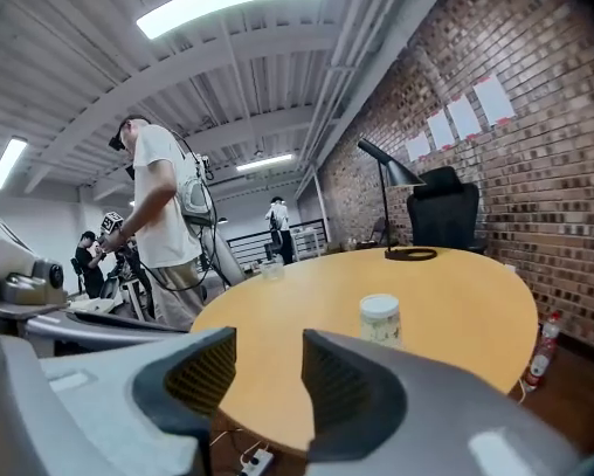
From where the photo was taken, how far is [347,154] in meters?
3.07

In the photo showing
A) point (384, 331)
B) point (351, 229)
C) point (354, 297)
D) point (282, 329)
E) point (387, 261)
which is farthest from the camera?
point (351, 229)

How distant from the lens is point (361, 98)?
82.44 inches

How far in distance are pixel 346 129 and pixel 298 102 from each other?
37.36 inches

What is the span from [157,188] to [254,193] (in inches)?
176.30

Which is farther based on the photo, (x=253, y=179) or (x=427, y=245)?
(x=253, y=179)

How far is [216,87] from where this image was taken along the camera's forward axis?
1807 millimetres

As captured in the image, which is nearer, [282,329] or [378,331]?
[378,331]

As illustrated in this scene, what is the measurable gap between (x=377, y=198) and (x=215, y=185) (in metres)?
3.95

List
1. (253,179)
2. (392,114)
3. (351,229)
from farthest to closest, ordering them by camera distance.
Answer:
(253,179)
(351,229)
(392,114)

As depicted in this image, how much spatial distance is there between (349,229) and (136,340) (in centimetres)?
393.7

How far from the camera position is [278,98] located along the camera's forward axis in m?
2.44

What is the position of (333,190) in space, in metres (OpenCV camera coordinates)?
(0.893, -1.142, 4.174)

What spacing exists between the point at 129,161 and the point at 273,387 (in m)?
4.29

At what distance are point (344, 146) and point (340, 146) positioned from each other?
0.13 m

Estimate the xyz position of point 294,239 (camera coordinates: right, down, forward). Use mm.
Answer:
(-63, 26, 4011)

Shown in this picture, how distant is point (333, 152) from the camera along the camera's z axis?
3.64 meters

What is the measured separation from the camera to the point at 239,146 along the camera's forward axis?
3514 millimetres

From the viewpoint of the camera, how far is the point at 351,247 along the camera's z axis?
368.5cm

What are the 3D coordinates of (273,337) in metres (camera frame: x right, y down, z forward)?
(-0.046, 0.211, 0.341)

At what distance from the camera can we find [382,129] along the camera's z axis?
77.51 inches

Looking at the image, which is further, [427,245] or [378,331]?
[427,245]

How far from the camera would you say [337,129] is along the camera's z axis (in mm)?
3119
